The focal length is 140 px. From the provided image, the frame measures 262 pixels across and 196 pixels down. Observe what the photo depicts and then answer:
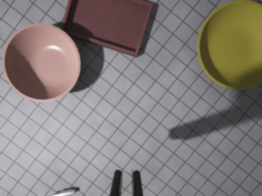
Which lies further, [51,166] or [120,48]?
[51,166]

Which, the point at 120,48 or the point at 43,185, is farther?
the point at 43,185

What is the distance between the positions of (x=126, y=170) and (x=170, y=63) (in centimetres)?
17.0

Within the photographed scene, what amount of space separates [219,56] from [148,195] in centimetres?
22.9

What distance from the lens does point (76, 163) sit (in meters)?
0.215

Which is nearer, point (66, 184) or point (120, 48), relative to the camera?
point (120, 48)

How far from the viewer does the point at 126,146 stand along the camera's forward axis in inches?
8.42

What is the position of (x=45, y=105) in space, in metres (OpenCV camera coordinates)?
(-0.123, 0.011, 0.209)

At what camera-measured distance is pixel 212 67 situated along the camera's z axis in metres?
0.202

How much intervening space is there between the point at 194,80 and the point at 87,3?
18.3 cm

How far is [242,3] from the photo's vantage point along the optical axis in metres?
0.181

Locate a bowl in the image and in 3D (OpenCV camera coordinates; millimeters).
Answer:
(41, 62), at (-125, -49, 201)

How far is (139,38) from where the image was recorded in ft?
0.661

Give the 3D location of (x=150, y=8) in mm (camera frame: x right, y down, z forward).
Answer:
(25, -119, 191)

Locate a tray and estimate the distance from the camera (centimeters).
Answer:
(108, 23), 20.0 centimeters

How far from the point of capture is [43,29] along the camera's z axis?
17.9 centimetres

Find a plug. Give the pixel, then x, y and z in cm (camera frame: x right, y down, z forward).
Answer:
(65, 192), at (-9.4, 13.7, 20.9)

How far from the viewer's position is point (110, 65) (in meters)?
0.206

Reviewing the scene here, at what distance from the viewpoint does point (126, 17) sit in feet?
0.654

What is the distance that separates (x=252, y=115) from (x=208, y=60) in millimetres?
108
